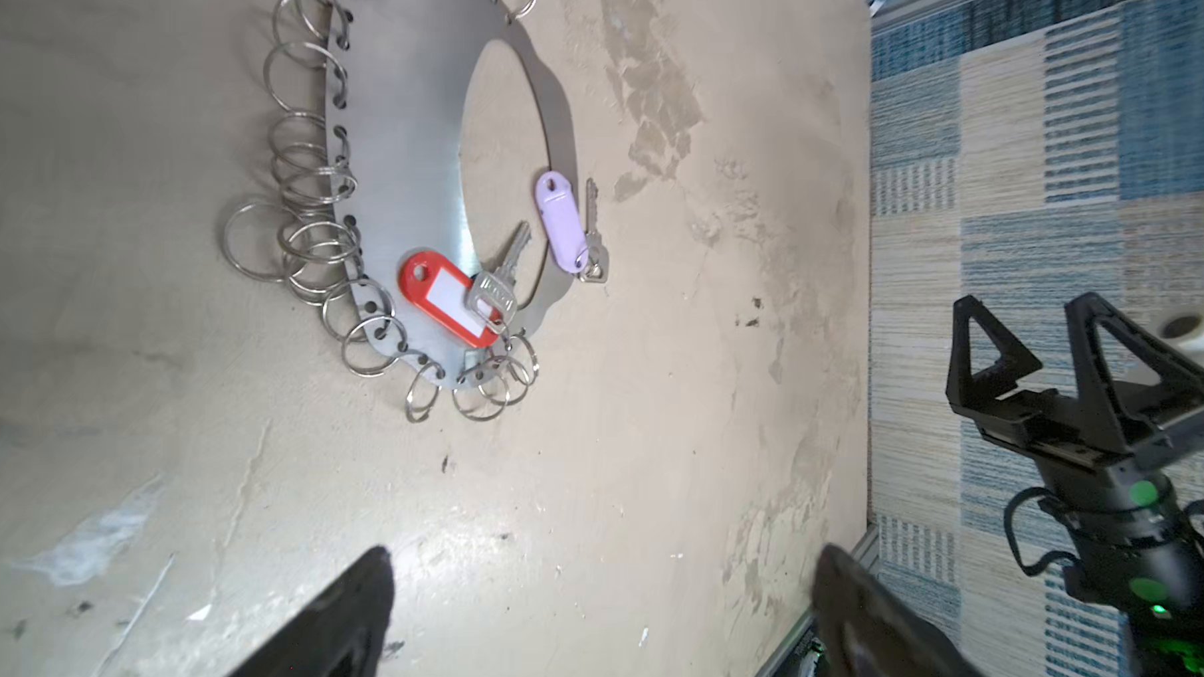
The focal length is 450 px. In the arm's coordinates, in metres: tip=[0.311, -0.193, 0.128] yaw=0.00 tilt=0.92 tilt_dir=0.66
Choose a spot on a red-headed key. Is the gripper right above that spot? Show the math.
Red-headed key: pixel (435, 284)
Spot straight below the gripper: (400, 461)
Offset right in the image ≈ 0.011 m
Offset up in the image ≈ 0.065 m
Image right, in the arm's axes = (cos(yaw), sin(yaw)) = (cos(0.00), sin(0.00)) = (1.000, 0.000)
Image up, in the arm's axes = (-sin(yaw), cos(yaw)) = (0.000, 1.000)
Move = offset right · image right + offset up · image up = 0.011 · (1.000, 0.000) + 0.065 · (0.000, 1.000) = (0.011, 0.065) m
Target = tip + move = (0.311, -0.193) + (0.011, 0.065) = (0.322, -0.128) m
Distance to move = √(0.011² + 0.065²) = 0.066 m
Lined up (within 0.02 m)? 0.066 ≥ 0.02, so no
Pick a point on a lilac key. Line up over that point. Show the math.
Lilac key: pixel (555, 198)
Spot straight below the gripper: (400, 461)
Offset right in the image ≈ 0.070 m
Offset up in the image ≈ 0.108 m
Image right, in the arm's axes = (cos(yaw), sin(yaw)) = (cos(0.00), sin(0.00)) = (1.000, 0.000)
Image up, in the arm's axes = (-sin(yaw), cos(yaw)) = (0.000, 1.000)
Move = offset right · image right + offset up · image up = 0.070 · (1.000, 0.000) + 0.108 · (0.000, 1.000) = (0.070, 0.108) m
Target = tip + move = (0.311, -0.193) + (0.070, 0.108) = (0.381, -0.085) m
Distance to move = √(0.070² + 0.108²) = 0.129 m
Already lined up (within 0.02 m)? 0.129 ≥ 0.02, so no
